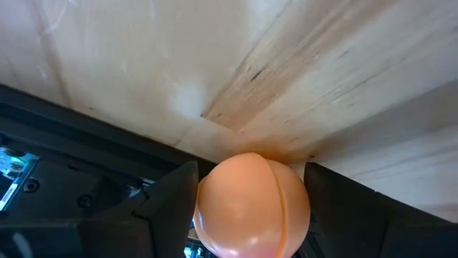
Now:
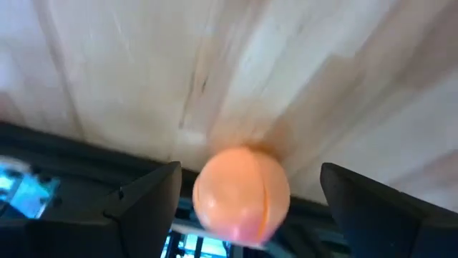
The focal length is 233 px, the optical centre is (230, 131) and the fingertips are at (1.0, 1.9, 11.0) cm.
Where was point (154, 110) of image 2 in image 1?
[172, 92]
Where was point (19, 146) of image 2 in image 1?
out of view
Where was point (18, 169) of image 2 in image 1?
out of view
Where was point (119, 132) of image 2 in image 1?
[117, 107]
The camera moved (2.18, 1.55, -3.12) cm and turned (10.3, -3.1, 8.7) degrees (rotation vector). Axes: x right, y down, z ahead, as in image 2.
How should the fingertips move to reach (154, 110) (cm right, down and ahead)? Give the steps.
In image 1: (172, 92)
Lens distortion: small
Corrected for the turn = (172, 92) rotated by (-10.3, 3.1, -8.7) degrees = (184, 142)
Shift in y = 142 - 110 = 32 px
Pixels from centre = 142 - 131 = 11 px
Depth = (focal length · move down - pixels from centre · move ahead) / shift = (233 · 1.55 - 11 · (-3.12)) / 32 = (361.15 - (-34.32)) / 32 = 395.47 / 32 = 12.4 cm
Right of the camera = (x - centre x) · depth / focal length = (154 - 230) · 12.4 / 233 = -4.0 cm
Down from the camera = (y - centre y) · depth / focal length = (110 - 131) · 12.4 / 233 = -1.1 cm
Offset = (right, down, depth) - fingertips = (-4.0, -1.1, 12.4) - (1.0, 1.9, 11.0) = (-5.0, -3.0, 1.4) cm
Between the fingers? no
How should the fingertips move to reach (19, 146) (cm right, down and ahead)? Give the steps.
In image 1: out of view, so can't triangulate
Depth ≈ 14.0 cm
Right of the camera ≈ -12.9 cm
Down from the camera ≈ 0.9 cm
Offset = (right, down, depth) - fingertips = (-12.9, 0.9, 14.0) - (1.0, 1.9, 11.0) = (-13.9, -1.0, 3.0) cm
Between the fingers? no
